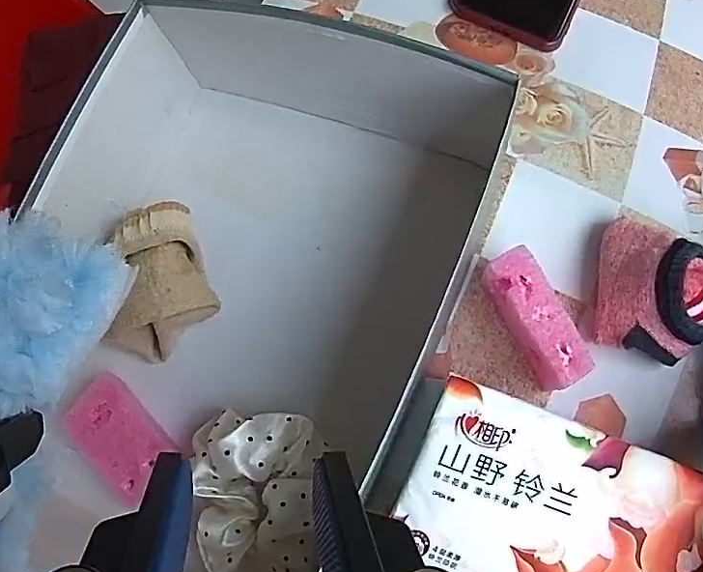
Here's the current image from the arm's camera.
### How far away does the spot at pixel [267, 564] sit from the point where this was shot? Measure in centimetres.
around 27.1 centimetres

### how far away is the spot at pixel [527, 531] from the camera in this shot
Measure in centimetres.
around 22.5 centimetres

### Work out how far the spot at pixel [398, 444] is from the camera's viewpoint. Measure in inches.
around 9.9 inches

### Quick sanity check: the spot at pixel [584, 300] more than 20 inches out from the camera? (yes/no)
no

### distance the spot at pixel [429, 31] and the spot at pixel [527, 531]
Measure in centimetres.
around 29.3 centimetres

